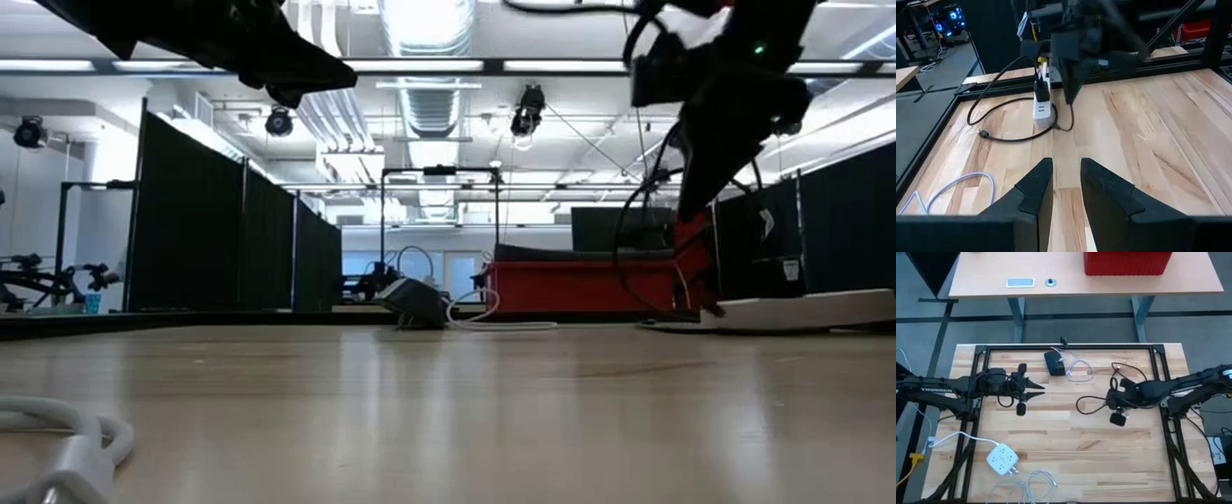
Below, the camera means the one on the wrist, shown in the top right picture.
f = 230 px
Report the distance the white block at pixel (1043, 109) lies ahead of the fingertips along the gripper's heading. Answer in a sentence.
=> The along-axis distance from the fingertips to the white block at pixel (1043, 109) works out to 42.0 cm.
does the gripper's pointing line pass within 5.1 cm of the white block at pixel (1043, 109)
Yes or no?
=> no
